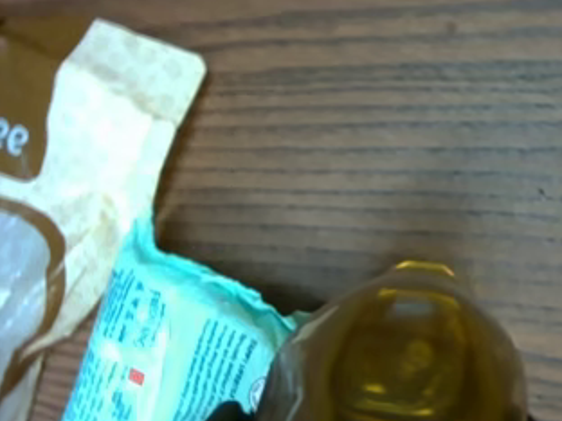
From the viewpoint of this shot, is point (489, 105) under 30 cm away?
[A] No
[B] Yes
[B] Yes
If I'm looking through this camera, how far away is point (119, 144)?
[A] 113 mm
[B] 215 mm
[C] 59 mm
[B] 215 mm
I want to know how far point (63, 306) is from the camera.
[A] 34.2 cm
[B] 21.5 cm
[B] 21.5 cm
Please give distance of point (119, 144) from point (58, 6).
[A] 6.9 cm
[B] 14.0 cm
[A] 6.9 cm
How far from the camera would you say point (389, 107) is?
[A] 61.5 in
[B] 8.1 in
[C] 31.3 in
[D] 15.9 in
[B] 8.1 in
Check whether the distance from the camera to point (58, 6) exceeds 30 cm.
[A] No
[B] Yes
[A] No
